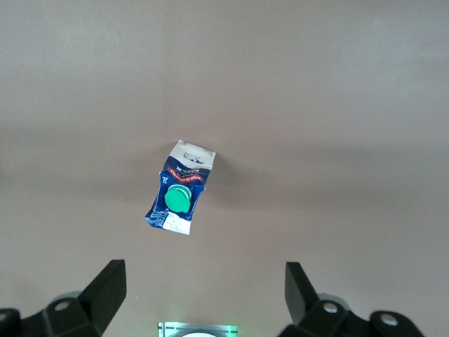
For the fingers to line up with the green cap at (178, 196), the hand should shift 47 mm left.
The remaining forward travel before the fingers are even with the green cap at (178, 196) is 179 mm.
